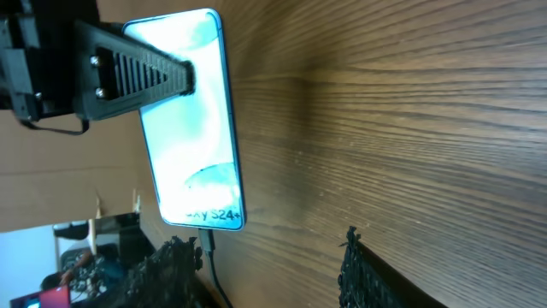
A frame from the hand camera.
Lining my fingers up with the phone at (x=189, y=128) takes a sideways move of 0.059 metres to the left.
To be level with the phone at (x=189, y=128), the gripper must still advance 0.114 metres.
